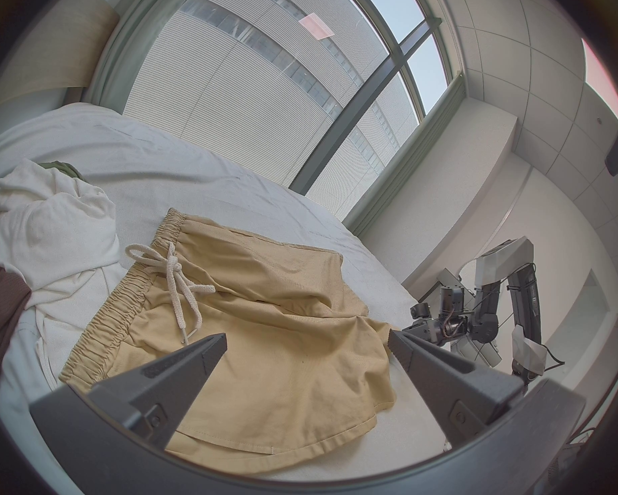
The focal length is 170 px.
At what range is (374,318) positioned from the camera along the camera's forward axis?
1.424 ft

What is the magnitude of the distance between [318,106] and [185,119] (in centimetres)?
93.1

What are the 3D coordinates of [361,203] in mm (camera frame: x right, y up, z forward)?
(569, 472, 1807)

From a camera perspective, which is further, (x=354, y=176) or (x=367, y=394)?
(x=354, y=176)

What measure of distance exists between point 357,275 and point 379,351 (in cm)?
40.1

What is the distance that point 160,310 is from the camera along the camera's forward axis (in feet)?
0.405

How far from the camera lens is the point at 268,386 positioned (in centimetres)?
15.9

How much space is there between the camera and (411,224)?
183.8cm

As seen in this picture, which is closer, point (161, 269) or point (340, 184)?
point (161, 269)

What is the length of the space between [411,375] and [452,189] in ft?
7.542

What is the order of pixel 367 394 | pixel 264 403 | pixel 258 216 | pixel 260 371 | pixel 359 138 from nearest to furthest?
pixel 264 403, pixel 260 371, pixel 367 394, pixel 258 216, pixel 359 138

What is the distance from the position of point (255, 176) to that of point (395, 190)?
1670 mm

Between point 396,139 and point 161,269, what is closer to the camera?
point 161,269

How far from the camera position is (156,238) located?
162mm

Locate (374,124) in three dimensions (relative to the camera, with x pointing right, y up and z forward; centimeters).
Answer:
(60.2, 112.1, 132.9)

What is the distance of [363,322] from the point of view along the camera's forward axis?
0.305 m

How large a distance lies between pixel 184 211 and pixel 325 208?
1378 mm

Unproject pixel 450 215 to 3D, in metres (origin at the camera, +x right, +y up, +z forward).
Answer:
(1.566, 0.351, 1.596)

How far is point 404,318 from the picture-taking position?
575mm

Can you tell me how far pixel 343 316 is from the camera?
0.300 m

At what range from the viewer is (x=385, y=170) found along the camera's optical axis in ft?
5.510

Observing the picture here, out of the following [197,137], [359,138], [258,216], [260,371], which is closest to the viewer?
[260,371]

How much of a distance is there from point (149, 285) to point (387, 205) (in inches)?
88.66
